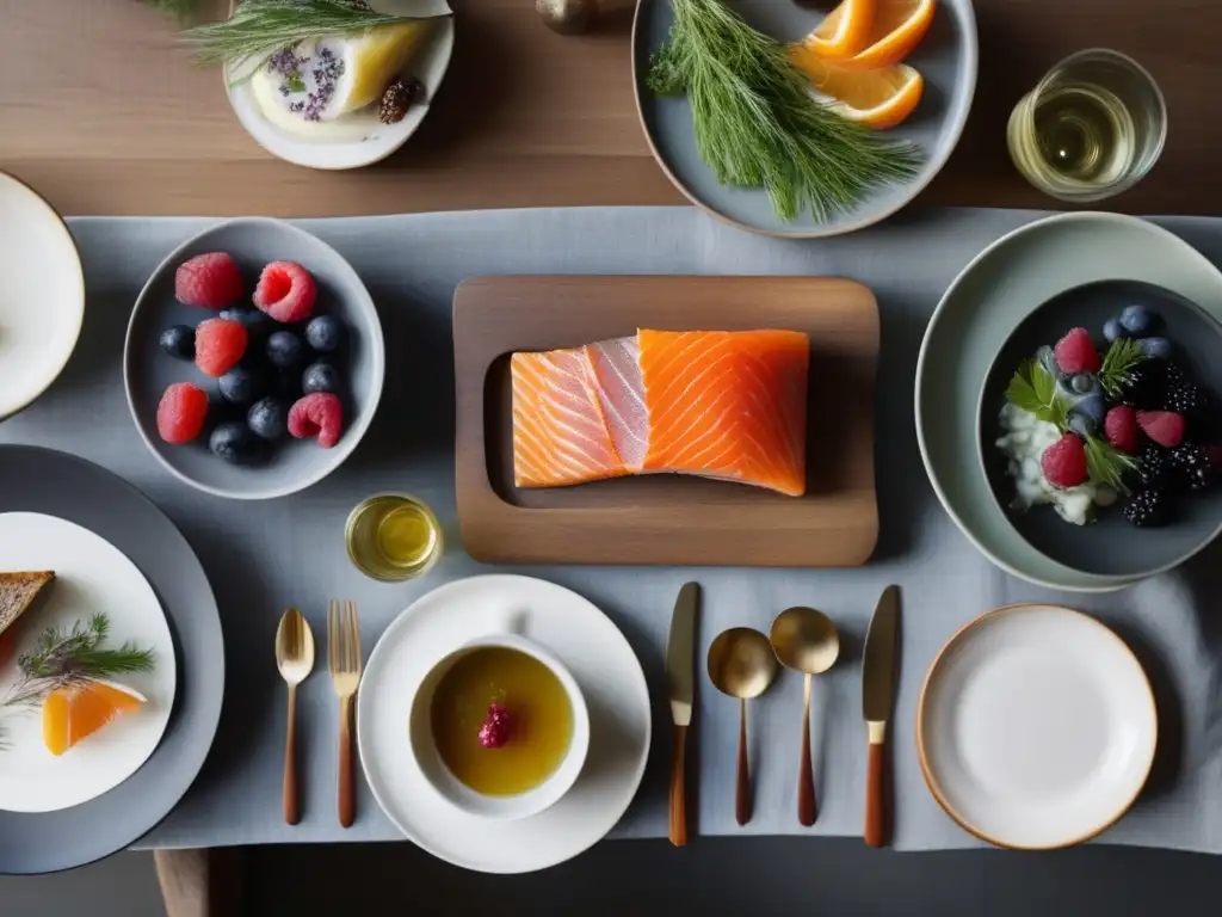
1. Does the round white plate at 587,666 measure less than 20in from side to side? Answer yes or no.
Yes
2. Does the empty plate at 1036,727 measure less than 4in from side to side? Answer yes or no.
No
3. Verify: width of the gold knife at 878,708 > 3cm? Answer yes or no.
No
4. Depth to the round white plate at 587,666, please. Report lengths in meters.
0.858m
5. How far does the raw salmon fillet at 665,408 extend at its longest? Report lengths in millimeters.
190mm
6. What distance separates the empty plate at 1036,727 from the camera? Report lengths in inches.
33.5in
